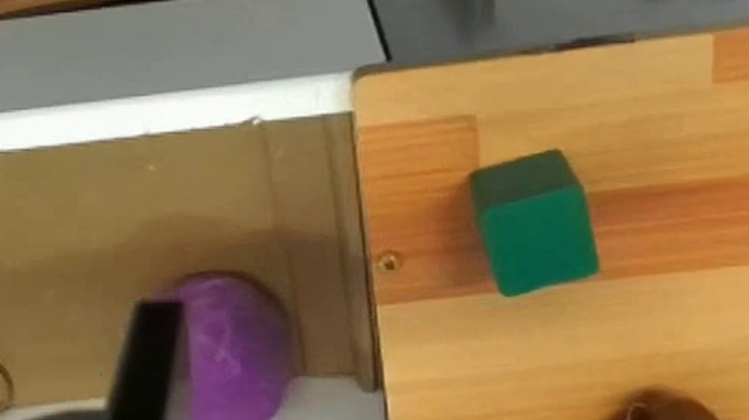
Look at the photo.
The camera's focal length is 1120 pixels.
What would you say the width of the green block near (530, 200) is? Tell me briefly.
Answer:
roughly 3.1 cm
